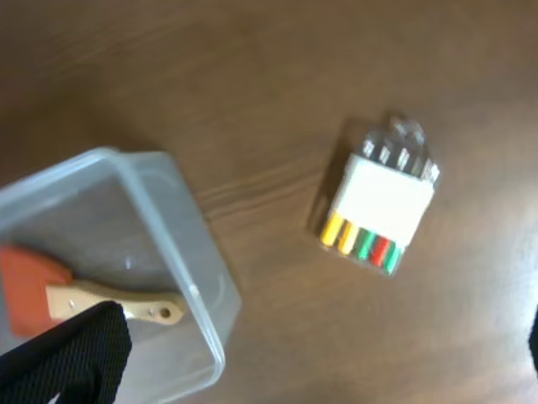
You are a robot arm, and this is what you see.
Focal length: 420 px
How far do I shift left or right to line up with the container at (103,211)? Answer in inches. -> left by 8.1
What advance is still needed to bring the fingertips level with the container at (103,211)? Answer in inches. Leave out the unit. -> 10.5
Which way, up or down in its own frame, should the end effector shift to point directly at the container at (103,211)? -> down
